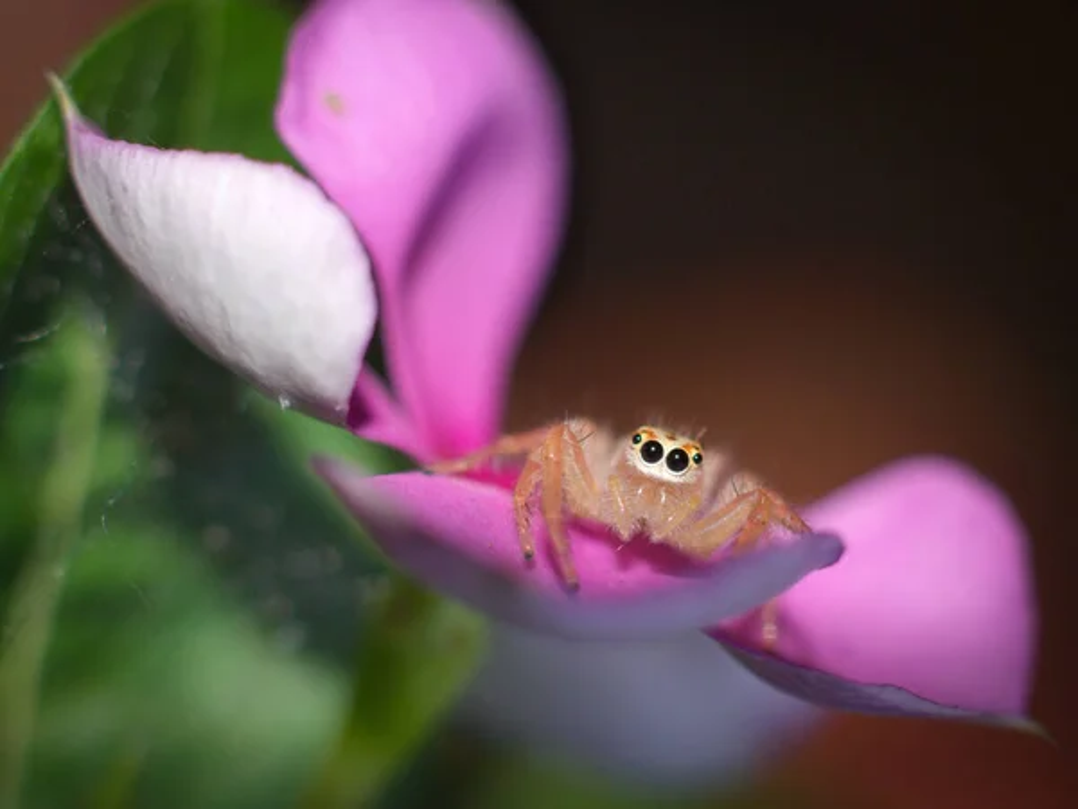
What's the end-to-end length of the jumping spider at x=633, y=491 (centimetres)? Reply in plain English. Based on the photo, the length of the jumping spider at x=633, y=491 is estimated at 1.5 centimetres.
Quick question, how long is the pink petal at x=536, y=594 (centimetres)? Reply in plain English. The real-world length of the pink petal at x=536, y=594 comes to approximately 1.8 centimetres.
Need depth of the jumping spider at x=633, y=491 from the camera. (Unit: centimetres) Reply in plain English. The z-distance from the camera to the jumping spider at x=633, y=491 is 9.2 centimetres.
